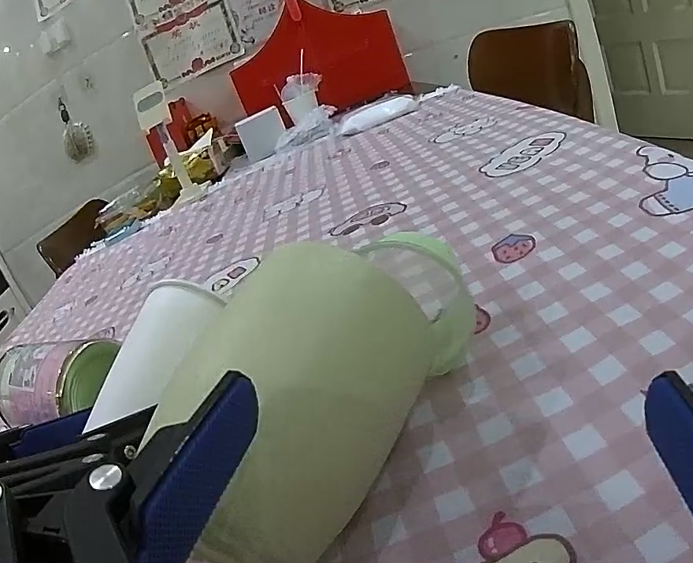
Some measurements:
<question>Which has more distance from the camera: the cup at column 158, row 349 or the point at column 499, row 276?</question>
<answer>the point at column 499, row 276</answer>
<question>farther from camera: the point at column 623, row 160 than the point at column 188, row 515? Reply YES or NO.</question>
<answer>YES</answer>
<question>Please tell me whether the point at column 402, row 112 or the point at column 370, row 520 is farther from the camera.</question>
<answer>the point at column 402, row 112</answer>
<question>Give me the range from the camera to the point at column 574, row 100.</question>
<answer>66.3 centimeters</answer>
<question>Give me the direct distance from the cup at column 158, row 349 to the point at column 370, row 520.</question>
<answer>11.4 centimeters</answer>
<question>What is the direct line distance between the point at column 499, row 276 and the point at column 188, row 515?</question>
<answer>20.6 centimeters</answer>
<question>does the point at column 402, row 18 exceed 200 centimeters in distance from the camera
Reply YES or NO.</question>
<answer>NO</answer>
